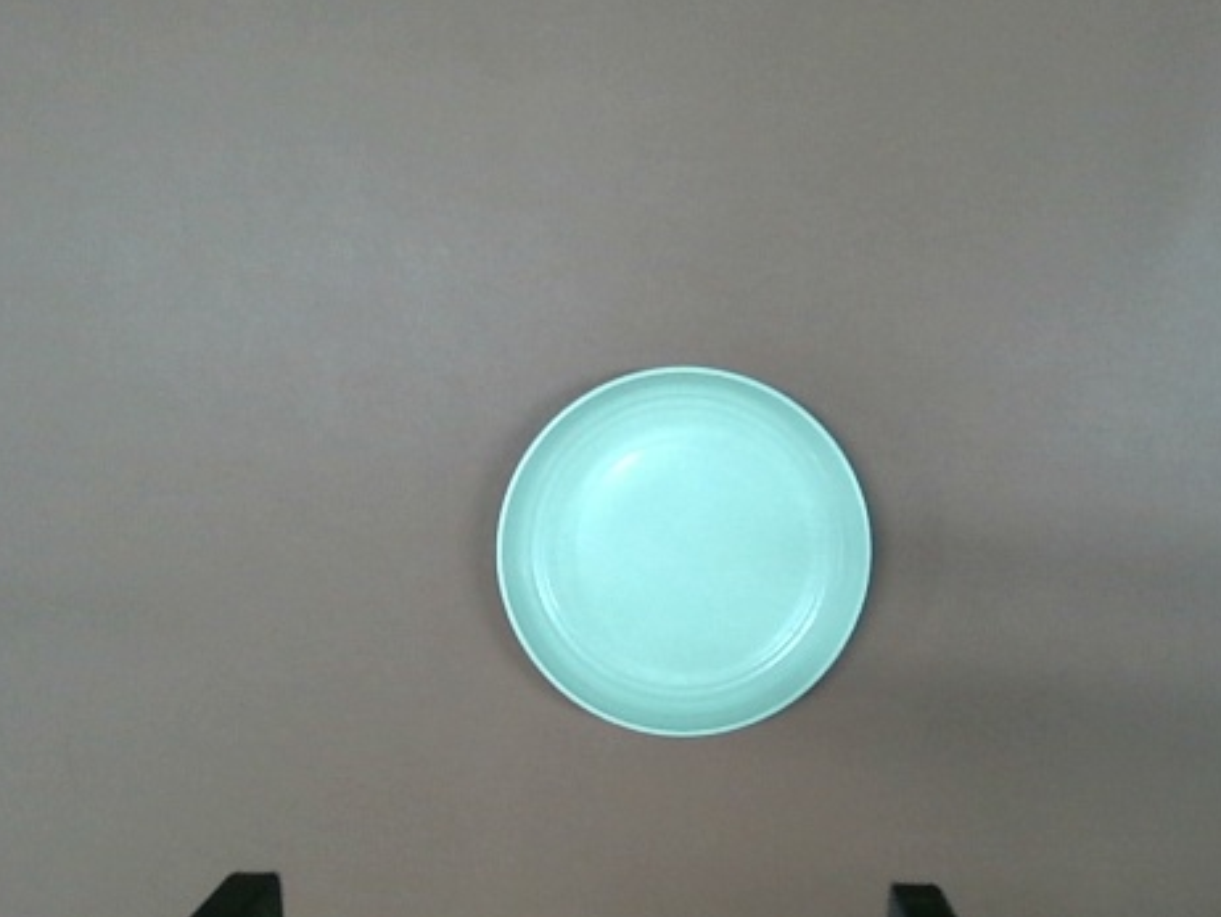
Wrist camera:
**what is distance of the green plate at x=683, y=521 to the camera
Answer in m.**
The camera is 0.566 meters from the green plate at x=683, y=521.

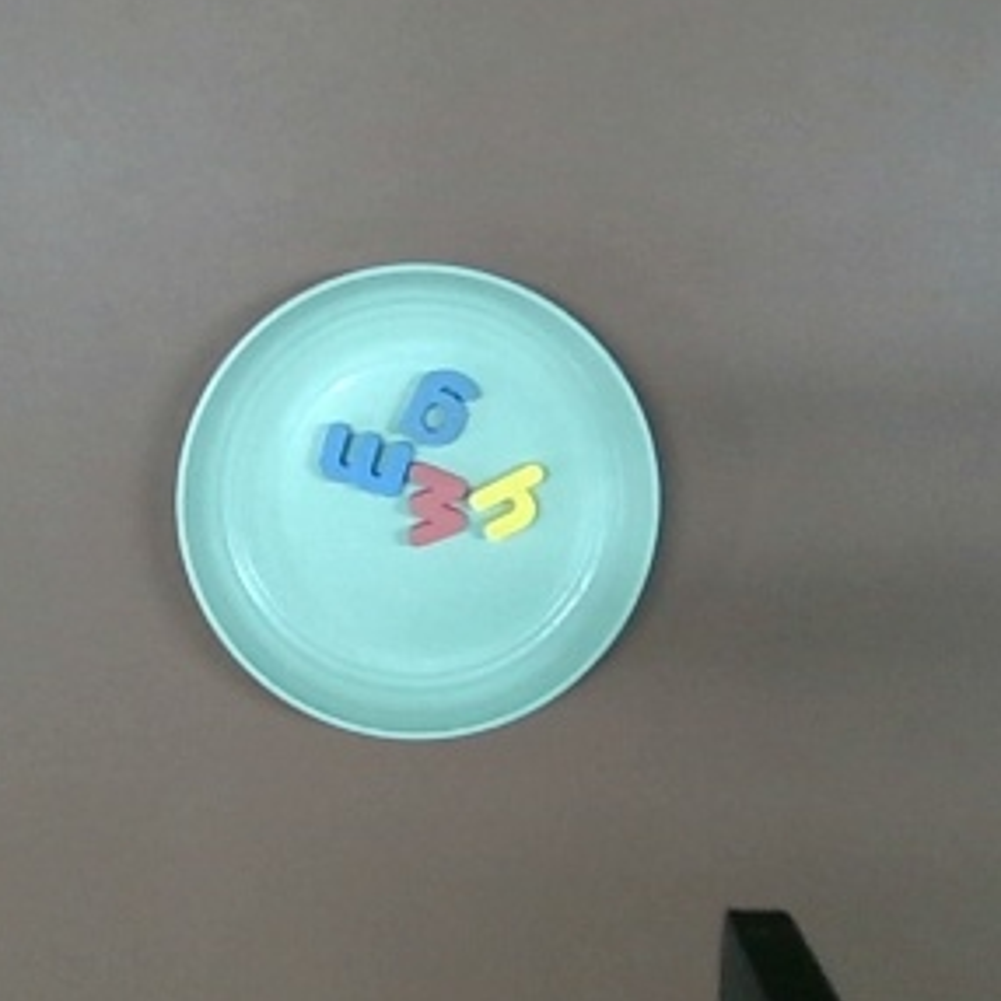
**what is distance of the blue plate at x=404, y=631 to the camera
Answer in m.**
The camera is 0.590 meters from the blue plate at x=404, y=631.

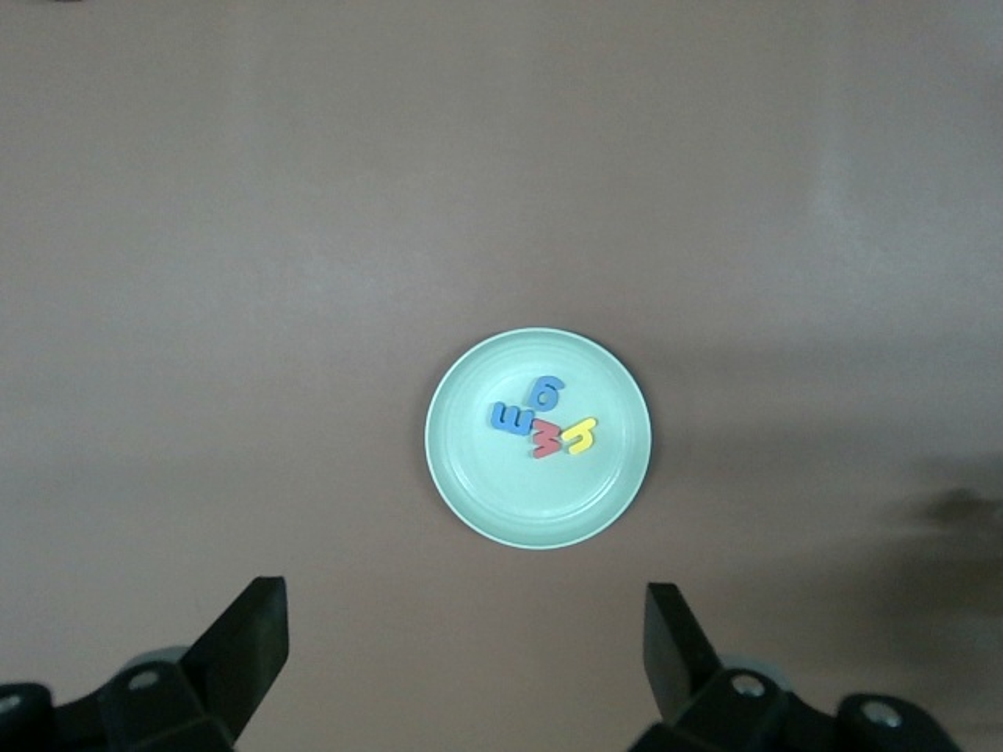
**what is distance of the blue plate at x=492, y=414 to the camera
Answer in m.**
The camera is 0.555 meters from the blue plate at x=492, y=414.

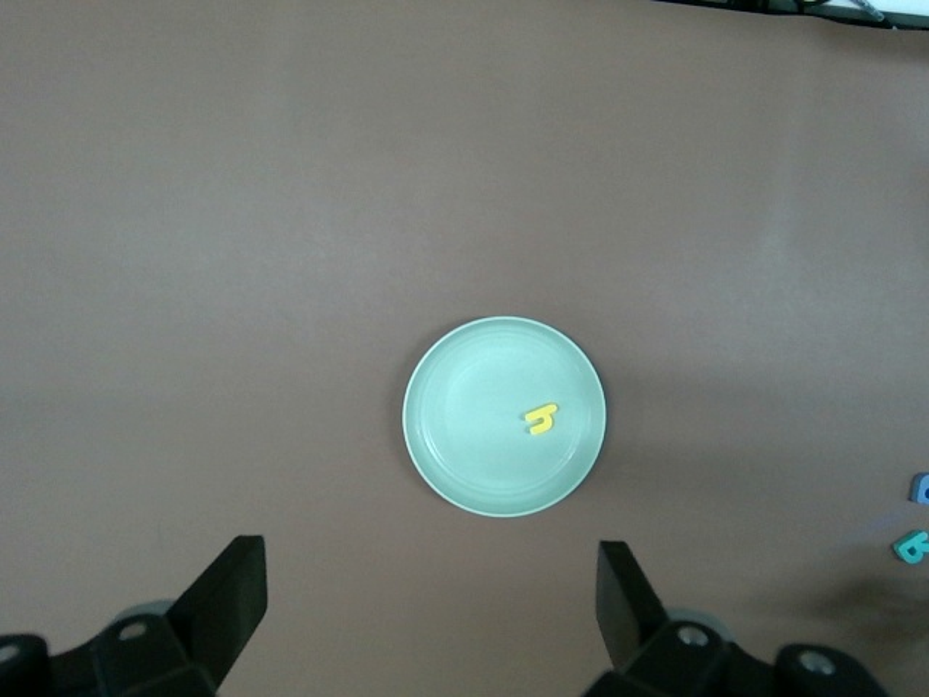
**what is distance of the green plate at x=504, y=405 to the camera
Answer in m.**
The camera is 0.573 meters from the green plate at x=504, y=405.

